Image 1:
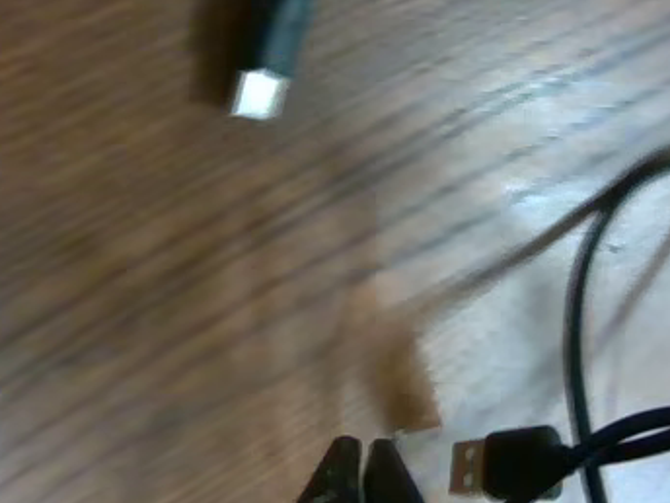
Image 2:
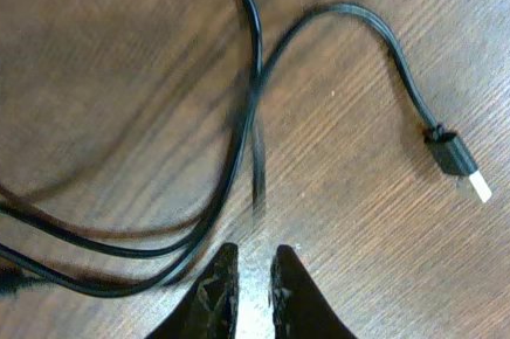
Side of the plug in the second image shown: right.
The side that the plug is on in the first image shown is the right.
